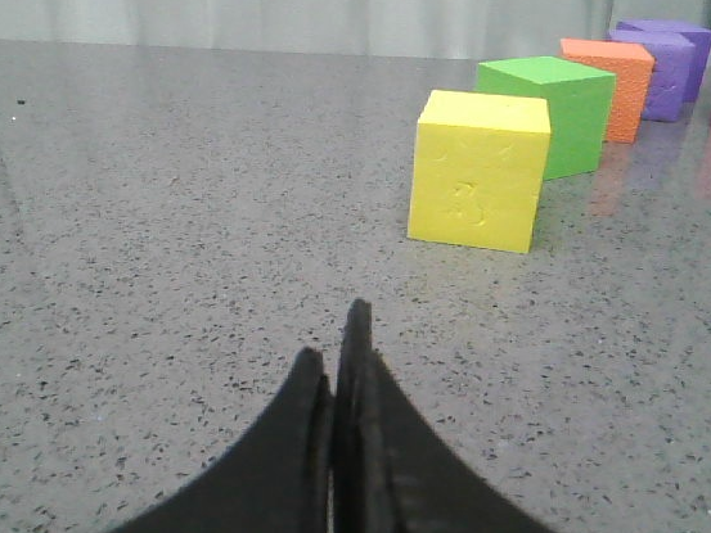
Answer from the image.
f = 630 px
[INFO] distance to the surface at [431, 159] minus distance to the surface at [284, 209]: -5.0 cm
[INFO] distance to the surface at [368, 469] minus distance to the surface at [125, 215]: -25.4 cm
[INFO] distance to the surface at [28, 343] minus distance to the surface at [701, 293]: -4.6 cm
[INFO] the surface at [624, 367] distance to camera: 23.5 cm
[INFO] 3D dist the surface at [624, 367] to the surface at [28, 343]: 22.1 cm
